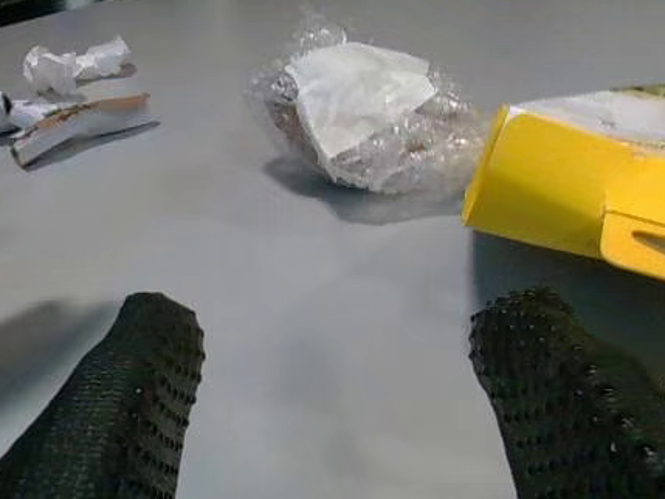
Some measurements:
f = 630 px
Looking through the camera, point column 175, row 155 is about 14 inches away.
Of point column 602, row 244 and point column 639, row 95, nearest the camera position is point column 602, row 244.
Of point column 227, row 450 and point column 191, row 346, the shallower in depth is point column 191, row 346.
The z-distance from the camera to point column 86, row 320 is 9 inches.
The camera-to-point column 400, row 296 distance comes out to 9 inches.
